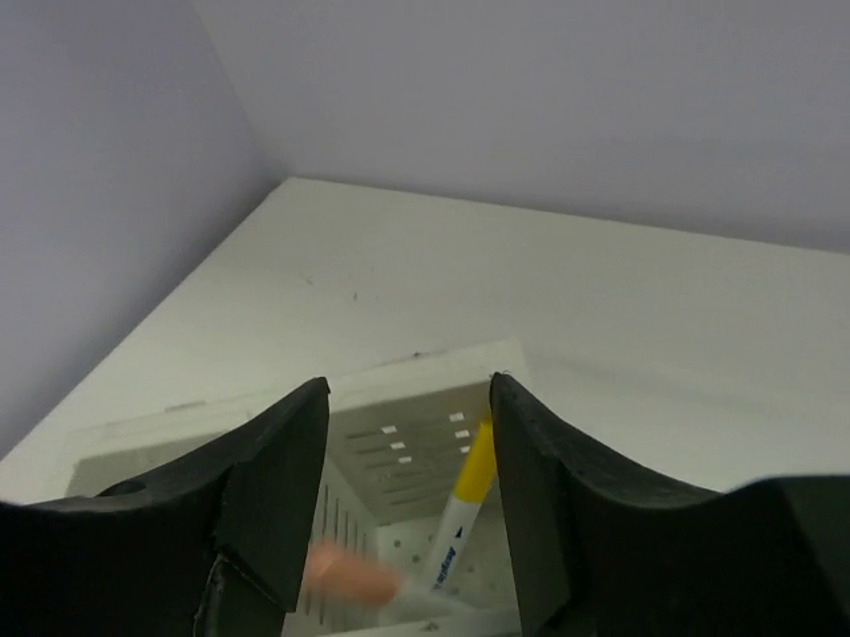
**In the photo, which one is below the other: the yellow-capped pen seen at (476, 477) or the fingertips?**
In the photo, the yellow-capped pen seen at (476, 477) is below the fingertips.

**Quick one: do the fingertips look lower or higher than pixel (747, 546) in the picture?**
The fingertips are higher in the picture.

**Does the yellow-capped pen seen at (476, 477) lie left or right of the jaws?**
The answer is right.

